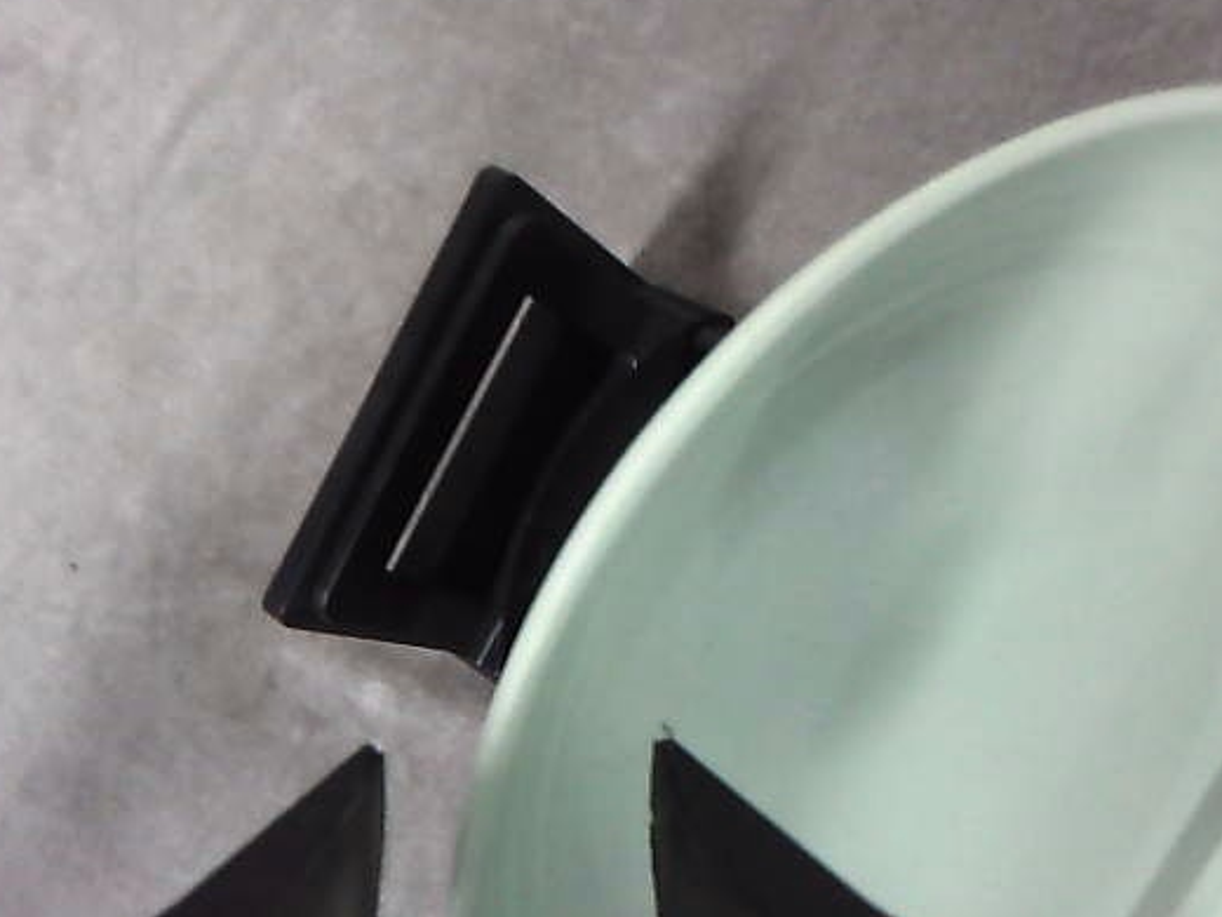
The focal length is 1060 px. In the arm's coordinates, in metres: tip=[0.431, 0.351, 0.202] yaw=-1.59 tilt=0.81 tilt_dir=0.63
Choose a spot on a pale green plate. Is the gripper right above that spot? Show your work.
Pale green plate: pixel (912, 563)
Spot straight below the gripper: (520, 780)
Gap right in the image ≈ 0.034 m
Gap up in the image ≈ 0.034 m
Image right, in the arm's axes = (cos(yaw), sin(yaw)) = (cos(-1.59), sin(-1.59)) = (-0.019, -1.000)
Image up, in the arm's axes = (-sin(yaw), cos(yaw)) = (1.000, -0.019)
Move = gap right × image right + gap up × image up = 0.034 × (-0.019, -1.000) + 0.034 × (1.000, -0.019) = (0.033, -0.035) m
New position = tip + move = (0.431, 0.351) + (0.033, -0.035) = (0.464, 0.316) m
Length of the move = √(0.033² + (-0.035)²) = 0.048 m
Lined up (within 0.02 m)? 0.048 ≥ 0.02, so no
